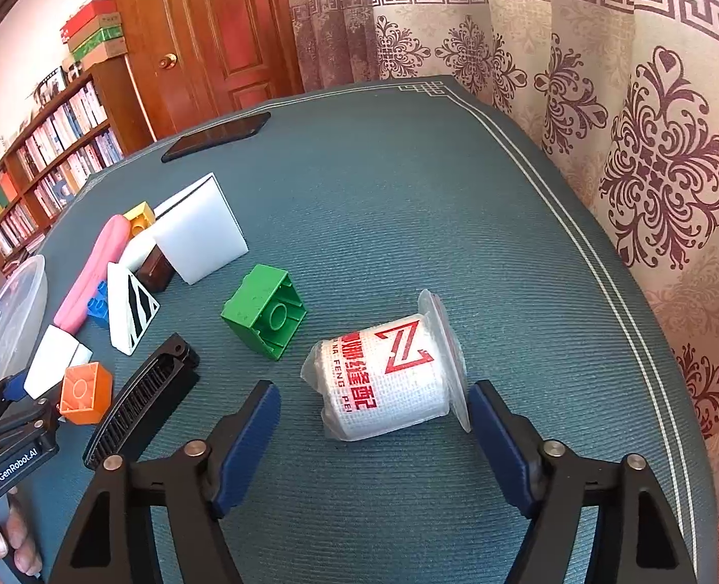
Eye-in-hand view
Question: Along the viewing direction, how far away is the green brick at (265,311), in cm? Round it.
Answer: 13 centimetres from the camera.

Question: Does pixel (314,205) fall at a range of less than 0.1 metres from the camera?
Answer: No.

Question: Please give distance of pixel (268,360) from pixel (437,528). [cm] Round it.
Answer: Roughly 11 centimetres in a straight line.

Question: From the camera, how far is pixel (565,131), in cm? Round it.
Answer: Looks like 19 centimetres.

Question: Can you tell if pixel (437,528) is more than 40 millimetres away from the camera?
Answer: Yes.

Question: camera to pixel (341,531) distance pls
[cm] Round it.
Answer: Pixel (341,531) sits about 9 centimetres away.

